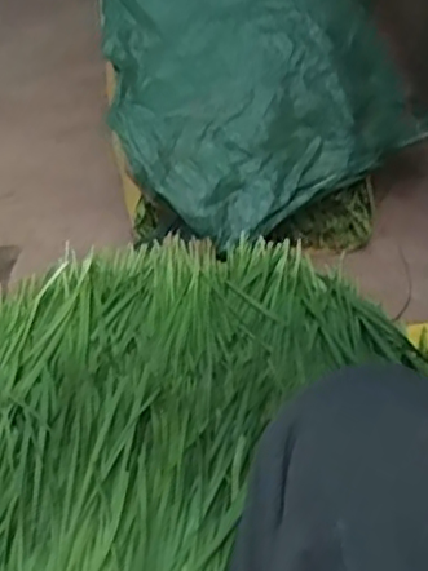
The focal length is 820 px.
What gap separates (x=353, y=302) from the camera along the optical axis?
103.6cm

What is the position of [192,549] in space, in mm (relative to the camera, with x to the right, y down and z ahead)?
(-21, 254, 776)

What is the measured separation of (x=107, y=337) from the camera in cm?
97.3

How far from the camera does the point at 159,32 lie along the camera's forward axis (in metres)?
1.143

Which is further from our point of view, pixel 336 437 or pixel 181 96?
pixel 181 96

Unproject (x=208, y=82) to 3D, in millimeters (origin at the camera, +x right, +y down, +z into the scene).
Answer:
(-8, -265, 1105)

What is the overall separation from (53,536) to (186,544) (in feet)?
0.431

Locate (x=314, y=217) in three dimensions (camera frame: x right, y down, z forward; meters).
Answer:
(0.155, -0.104, 1.295)

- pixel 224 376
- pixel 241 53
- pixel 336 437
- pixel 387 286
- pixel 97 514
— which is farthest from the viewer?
pixel 387 286

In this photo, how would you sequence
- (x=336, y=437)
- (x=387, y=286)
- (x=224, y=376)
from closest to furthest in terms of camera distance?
(x=336, y=437)
(x=224, y=376)
(x=387, y=286)

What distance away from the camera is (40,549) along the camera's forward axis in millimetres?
780

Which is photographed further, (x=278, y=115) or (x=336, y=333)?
(x=278, y=115)

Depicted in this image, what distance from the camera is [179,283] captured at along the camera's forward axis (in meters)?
1.017

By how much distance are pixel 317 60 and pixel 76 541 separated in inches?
28.24

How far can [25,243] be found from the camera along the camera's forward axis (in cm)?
126.1

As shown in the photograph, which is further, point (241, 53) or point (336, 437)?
point (241, 53)

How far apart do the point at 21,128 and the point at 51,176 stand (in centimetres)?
19.1

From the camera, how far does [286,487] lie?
0.427 meters

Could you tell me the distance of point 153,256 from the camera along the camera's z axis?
1046mm

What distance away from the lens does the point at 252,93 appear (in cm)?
111.7

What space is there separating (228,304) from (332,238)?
1.228ft

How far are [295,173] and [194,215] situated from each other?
6.39 inches

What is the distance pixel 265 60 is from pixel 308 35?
64 millimetres
